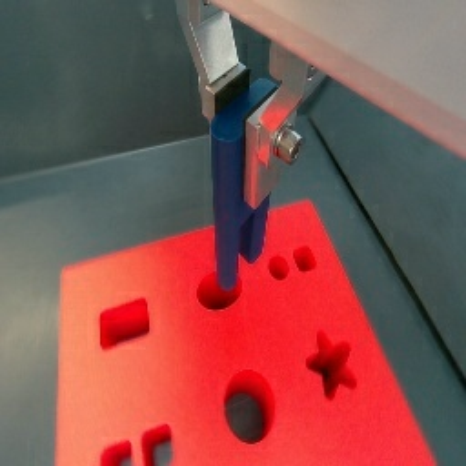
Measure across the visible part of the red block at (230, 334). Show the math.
True span ≈ 23.7 cm
Edge pixels: (60, 334), (374, 334)
Span in the image = 374 - 60 = 314 px
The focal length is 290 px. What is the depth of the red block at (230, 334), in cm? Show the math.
Distance = focal length · true span / span in the image = 290 · 23.7 / 314 = 21.9 cm
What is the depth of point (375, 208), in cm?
33.1
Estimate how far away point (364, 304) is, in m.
0.289
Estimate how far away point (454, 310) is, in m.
0.265
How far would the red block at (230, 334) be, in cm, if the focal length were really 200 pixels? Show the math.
Distance = focal length · true span / span in the image = 200 · 23.7 / 314 = 15.1 cm
